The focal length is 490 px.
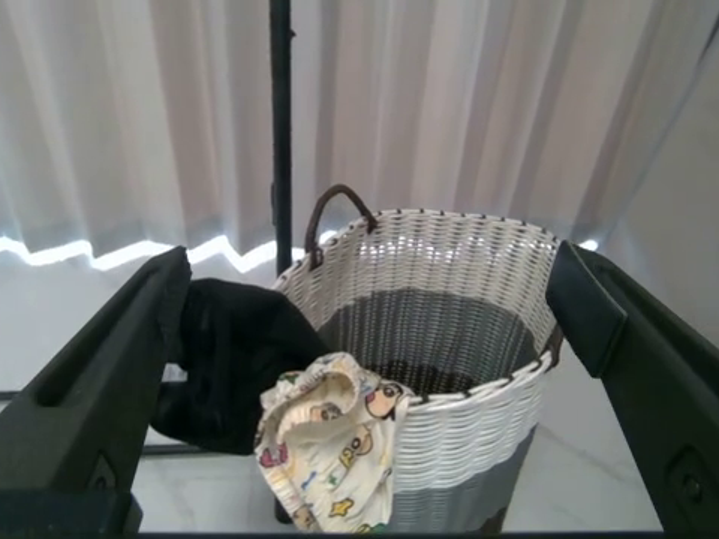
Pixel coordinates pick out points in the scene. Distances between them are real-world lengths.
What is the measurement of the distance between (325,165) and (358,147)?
104 millimetres

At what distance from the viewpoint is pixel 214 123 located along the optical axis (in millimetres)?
1162

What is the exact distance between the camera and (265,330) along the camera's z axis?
0.438 meters

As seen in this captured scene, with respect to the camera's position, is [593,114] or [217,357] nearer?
[217,357]

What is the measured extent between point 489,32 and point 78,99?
94.1 cm

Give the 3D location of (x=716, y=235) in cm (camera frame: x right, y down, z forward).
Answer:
(79.4, -7.5, 110.1)

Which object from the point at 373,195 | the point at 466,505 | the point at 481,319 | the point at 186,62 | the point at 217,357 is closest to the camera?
the point at 217,357

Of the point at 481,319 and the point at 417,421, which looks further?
the point at 481,319

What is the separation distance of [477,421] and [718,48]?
1164 mm

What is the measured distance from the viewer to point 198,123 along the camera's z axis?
1150mm

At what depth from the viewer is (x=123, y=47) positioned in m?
1.016

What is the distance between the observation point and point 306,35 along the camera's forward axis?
1.086 meters

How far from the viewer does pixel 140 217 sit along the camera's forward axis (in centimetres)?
124.5

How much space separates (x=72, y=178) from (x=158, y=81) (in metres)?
0.326

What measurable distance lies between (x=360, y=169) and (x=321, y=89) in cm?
23.7

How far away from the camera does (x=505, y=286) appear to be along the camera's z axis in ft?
2.643

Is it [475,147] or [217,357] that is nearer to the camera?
[217,357]

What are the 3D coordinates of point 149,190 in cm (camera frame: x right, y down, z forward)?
(-53.6, -20.2, 120.1)

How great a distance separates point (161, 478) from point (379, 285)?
0.508m

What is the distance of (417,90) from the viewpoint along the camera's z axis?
1.164m

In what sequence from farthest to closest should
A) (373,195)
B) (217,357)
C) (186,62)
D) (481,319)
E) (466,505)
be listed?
(373,195) → (186,62) → (481,319) → (466,505) → (217,357)

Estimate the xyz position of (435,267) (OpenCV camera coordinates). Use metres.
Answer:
(0.124, -0.005, 0.801)

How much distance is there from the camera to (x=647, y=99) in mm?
1199
